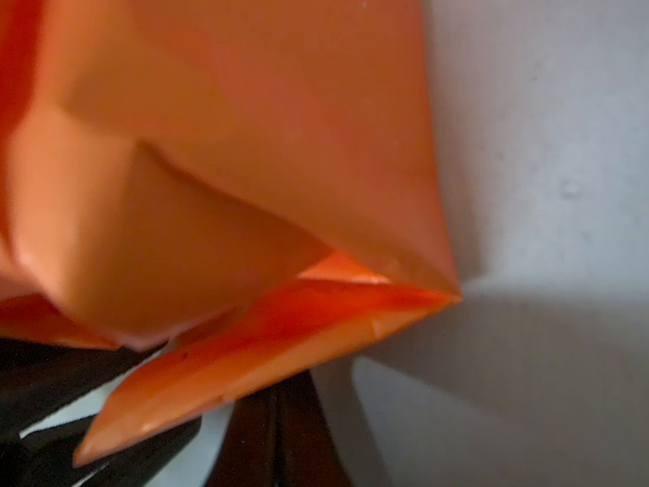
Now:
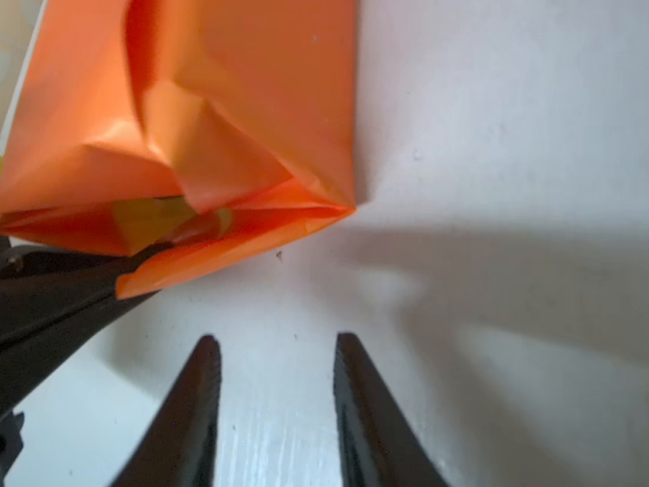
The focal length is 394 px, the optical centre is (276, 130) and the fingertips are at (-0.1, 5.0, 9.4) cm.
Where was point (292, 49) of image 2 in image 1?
[327, 18]
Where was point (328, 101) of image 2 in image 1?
[394, 105]
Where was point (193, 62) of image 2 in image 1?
[106, 64]
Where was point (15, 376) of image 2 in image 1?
out of view
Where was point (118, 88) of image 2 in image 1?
out of view
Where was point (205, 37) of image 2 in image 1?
[139, 6]
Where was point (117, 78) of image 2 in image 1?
out of view
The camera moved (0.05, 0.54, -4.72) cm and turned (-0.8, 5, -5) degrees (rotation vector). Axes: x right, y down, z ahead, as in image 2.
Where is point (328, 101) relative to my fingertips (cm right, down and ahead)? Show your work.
Match in image 1: (394, 105)
Lens distortion: small
With the camera's turn undone = (394, 105) rotated by (0.8, -5, 5) degrees = (359, 109)
Disparity in x = 359 - 328 = 31 px
Pixels from centre = 359 - 276 = 83 px
Depth = (focal length · move right - pixels from centre · move ahead) / disparity = (394 · 0.05 - 83 · (-4.72)) / 31 = (19.7 - (-391.76)) / 31 = 411.46 / 31 = 13.3 cm
Right of the camera = (x - centre x) · depth / focal length = (328 - 276) · 13.3 / 394 = 1.8 cm
Down from the camera = (y - centre y) · depth / focal length = (101 - 130) · 13.3 / 394 = -1.0 cm
Offset = (right, down, depth) - fingertips = (1.8, -1.0, 13.3) - (-0.1, 5.0, 9.4) = (1.9, -6.0, 3.9) cm
Between the fingers? no
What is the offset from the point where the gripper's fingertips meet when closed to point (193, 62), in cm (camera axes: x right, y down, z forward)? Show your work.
Match in image 1: (106, 64)
Lens distortion: small
With the camera's turn undone = (106, 64) rotated by (0.8, -5, 5) degrees = (70, 39)
Disparity in x = 70 - 193 = -123 px
Pixels from centre = 70 - 276 = -206 px
Depth = (focal length · move right - pixels from centre · move ahead) / disparity = (394 · 0.05 - (-206) · (-4.72)) / (-123) = (19.7 - 972.32) / (-123) = -952.62 / (-123) = 7.7 cm
Right of the camera = (x - centre x) · depth / focal length = (193 - 276) · 7.7 / 394 = -1.6 cm
Down from the camera = (y - centre y) · depth / focal length = (62 - 130) · 7.7 / 394 = -1.3 cm
Offset = (right, down, depth) - fingertips = (-1.6, -1.3, 7.7) - (-0.1, 5.0, 9.4) = (-1.5, -6.3, -1.7) cm
Between the fingers? no
